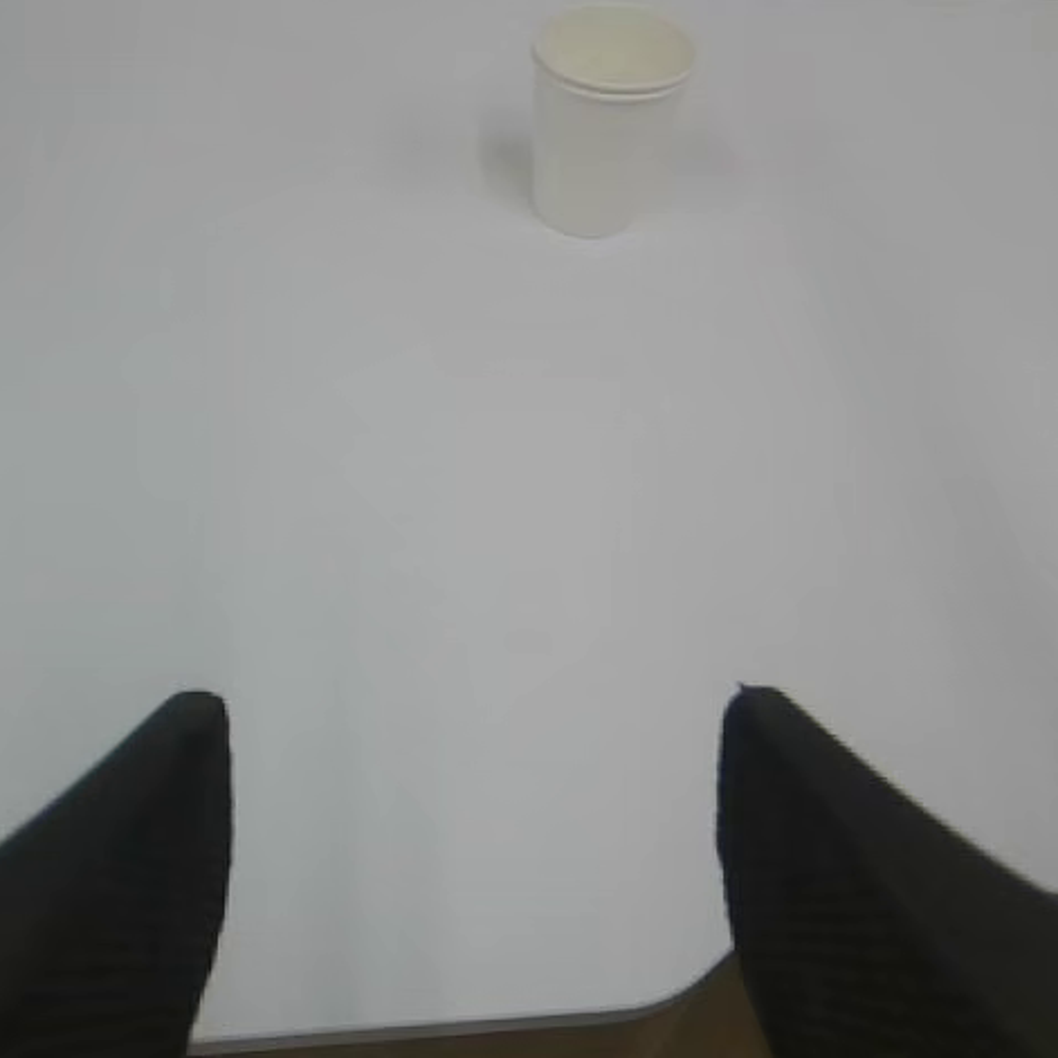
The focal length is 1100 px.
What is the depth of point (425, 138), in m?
0.595
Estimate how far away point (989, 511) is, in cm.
45.0
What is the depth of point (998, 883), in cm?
8.2
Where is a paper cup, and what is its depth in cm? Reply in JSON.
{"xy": [614, 64], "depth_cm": 52.9}
